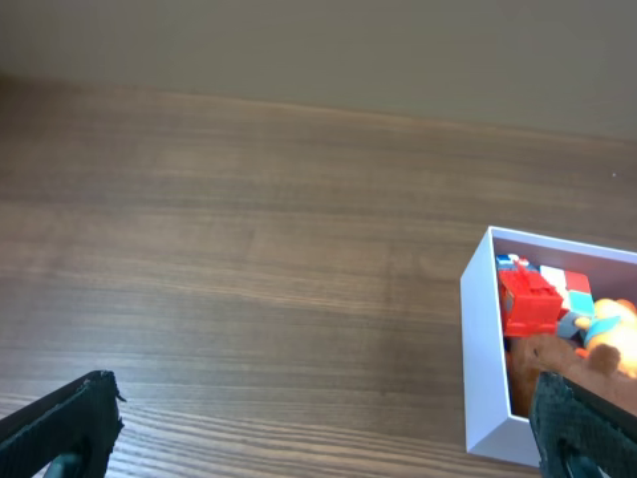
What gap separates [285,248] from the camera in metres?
0.506

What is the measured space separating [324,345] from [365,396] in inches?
2.47

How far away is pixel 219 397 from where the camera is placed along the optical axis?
1.275ft

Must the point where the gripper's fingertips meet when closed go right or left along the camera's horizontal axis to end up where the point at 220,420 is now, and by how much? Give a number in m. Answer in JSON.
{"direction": "left", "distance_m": 0.086}

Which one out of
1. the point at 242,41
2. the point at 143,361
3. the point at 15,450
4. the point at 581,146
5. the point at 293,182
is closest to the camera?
the point at 15,450

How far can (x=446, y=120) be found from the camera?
70.0 centimetres

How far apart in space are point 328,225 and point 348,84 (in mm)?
263

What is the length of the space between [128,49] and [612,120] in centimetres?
76.6

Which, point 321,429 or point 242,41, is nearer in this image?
point 321,429

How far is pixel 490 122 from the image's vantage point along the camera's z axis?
2.289 feet

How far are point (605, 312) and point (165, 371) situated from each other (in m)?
0.425

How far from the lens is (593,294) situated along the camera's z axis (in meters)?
0.460

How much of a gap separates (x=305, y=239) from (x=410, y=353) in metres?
0.180

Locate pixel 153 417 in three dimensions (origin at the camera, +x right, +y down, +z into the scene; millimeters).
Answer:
(-143, 155, 374)

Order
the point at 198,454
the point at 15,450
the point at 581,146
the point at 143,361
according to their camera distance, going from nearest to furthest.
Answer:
the point at 15,450
the point at 198,454
the point at 143,361
the point at 581,146

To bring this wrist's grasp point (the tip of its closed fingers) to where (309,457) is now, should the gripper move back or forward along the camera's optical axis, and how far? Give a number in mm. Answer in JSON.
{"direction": "forward", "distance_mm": 266}

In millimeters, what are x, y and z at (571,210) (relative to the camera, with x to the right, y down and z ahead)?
(346, -39, 579)

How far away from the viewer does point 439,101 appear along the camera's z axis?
26.65 inches

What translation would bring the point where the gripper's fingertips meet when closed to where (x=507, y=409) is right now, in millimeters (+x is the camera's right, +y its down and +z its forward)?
(135, 88, 209)

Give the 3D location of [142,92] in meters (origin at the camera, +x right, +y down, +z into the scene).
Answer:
(-0.284, -0.237, 0.699)

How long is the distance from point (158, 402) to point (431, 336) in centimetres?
26.9

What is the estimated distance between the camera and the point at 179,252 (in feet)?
1.614

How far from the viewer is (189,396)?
1.273ft

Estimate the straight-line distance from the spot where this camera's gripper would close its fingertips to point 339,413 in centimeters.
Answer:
31.6

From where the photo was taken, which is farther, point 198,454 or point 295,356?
point 295,356

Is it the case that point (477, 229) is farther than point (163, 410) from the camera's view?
Yes

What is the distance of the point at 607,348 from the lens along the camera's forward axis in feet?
1.140
